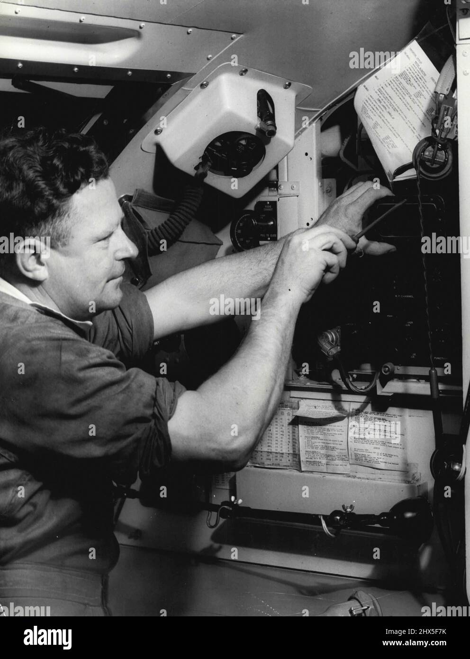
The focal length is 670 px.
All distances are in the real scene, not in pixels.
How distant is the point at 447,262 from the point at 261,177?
63 cm

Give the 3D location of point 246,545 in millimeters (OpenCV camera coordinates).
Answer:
(38, 743, 2285)

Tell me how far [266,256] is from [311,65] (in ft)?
1.84

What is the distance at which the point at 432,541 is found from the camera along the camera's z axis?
78.9 inches

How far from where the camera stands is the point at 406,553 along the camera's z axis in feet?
6.68

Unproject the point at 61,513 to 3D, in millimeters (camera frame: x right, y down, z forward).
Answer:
(-424, 450, 1628)

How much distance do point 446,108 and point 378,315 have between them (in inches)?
24.8

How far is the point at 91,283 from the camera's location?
5.36 feet

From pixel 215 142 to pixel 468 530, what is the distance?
4.20 ft

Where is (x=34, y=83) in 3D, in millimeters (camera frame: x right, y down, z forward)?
(-558, -684, 1854)

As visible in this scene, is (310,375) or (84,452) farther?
(310,375)

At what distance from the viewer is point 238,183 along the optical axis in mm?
2105

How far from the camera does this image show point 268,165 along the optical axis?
2.08 m

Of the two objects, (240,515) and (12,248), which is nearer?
(12,248)

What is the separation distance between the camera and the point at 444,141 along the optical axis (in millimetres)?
1665

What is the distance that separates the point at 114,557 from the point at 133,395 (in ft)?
1.99

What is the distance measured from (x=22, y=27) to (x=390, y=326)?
50.9 inches

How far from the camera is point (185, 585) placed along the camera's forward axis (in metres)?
2.21

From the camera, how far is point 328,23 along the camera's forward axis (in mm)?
1756

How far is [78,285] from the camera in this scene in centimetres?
162
